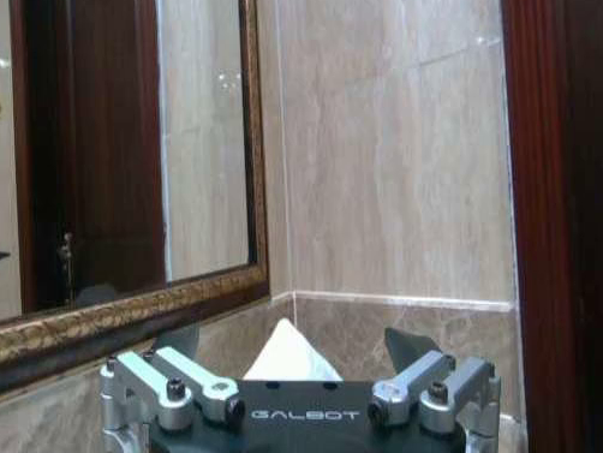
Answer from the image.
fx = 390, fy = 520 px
Input: Measure how far the towel near <288, 358> and the point at <398, 298> are from each other. I need it in millimetres. Use a full sentence.
Output: The towel near <288, 358> and the point at <398, 298> are 293 mm apart.
Input: How far into the scene is the towel near <288, 358>, counting from the camera? I need it in millimetres. Use a full sentence.
Output: In camera coordinates, the towel near <288, 358> has a depth of 394 mm.
Input: Of the two, the point at <46, 261> and the point at <398, 298>, which one is farther back? Use a full sentence.
Output: Between the point at <46, 261> and the point at <398, 298>, the one lying at greater depth is the point at <46, 261>.
Input: the point at <495, 302> vs the point at <320, 132>, which is further away
Use a full sentence.
Output: Out of the point at <495, 302> and the point at <320, 132>, the one further from the camera is the point at <320, 132>.
Input: Less than 1000 mm between the lens and the point at <541, 447>? Yes or no?
Output: yes
Input: depth of the point at <401, 296>
I need it in millimetres. Use a full sentence.
Output: In camera coordinates, the point at <401, 296> has a depth of 637 mm.
Input: Can you tell how far the point at <95, 6> is from the camera? I need it in millimetres. Use a full sentence.
Output: The camera is separated from the point at <95, 6> by 1180 mm.
